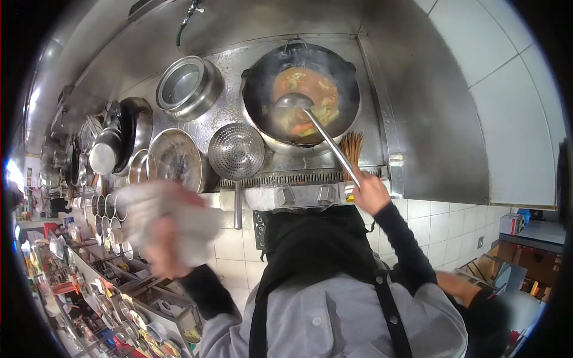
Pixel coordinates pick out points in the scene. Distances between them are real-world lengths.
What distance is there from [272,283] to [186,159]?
57.8 centimetres

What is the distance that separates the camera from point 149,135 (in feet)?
2.811

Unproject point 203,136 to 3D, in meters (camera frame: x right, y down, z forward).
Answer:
(-0.446, -0.240, 0.842)

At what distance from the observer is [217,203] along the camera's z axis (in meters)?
0.793

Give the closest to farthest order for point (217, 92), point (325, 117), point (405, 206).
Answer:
point (325, 117)
point (217, 92)
point (405, 206)

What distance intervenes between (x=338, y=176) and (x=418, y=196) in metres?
0.376

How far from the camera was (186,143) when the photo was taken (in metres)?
0.606

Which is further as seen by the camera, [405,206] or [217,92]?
[405,206]

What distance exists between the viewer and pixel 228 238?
5.146 ft

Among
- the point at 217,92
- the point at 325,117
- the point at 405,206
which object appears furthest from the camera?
the point at 405,206

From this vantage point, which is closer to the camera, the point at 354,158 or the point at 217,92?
the point at 354,158

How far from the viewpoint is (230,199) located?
2.451 ft

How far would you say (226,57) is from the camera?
835 millimetres

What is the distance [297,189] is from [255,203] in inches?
7.16

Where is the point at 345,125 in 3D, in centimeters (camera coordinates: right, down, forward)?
(19.7, -21.1, 62.0)

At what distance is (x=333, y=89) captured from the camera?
0.677m

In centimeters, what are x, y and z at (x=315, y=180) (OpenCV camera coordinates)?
(10.7, -1.2, 80.6)

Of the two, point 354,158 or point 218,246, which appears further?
point 218,246

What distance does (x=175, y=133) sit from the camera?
58.5 cm

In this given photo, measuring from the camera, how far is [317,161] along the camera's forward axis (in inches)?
34.85

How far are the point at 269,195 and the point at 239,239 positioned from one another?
1018 mm

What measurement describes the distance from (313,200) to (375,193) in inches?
13.64

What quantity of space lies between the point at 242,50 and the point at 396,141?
96.0cm
